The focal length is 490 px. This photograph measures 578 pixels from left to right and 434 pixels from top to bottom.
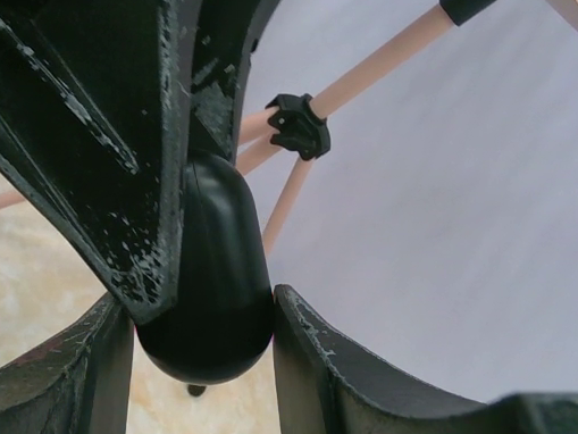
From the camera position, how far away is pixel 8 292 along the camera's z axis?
16.88 inches

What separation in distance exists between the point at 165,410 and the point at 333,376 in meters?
0.477

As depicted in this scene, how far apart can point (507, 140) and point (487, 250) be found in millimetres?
121

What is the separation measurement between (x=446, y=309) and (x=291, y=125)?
334mm

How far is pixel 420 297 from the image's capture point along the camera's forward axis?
0.624 meters

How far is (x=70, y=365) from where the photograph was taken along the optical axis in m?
0.080

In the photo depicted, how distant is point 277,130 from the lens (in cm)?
40.6

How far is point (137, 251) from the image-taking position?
0.362 ft

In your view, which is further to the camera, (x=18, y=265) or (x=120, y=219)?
(x=18, y=265)

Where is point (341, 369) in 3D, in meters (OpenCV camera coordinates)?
(0.009, 0.026, 0.085)

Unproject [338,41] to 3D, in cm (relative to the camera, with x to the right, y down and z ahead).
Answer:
(6.2, -22.5, 64.8)

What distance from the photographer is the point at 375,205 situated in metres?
0.643

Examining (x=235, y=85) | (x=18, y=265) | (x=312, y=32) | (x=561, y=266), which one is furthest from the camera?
(x=312, y=32)

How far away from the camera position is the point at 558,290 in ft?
1.802

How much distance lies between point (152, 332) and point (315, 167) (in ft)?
1.864

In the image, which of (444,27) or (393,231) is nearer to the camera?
(444,27)

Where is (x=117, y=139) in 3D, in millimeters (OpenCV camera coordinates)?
(-38, -17, 105)

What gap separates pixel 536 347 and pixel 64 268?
0.511 m

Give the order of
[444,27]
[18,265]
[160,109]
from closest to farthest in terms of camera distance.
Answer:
[160,109]
[444,27]
[18,265]

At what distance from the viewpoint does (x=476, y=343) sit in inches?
23.45

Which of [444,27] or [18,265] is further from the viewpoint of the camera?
[18,265]

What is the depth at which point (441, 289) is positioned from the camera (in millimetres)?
611

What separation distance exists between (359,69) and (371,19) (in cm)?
28.4
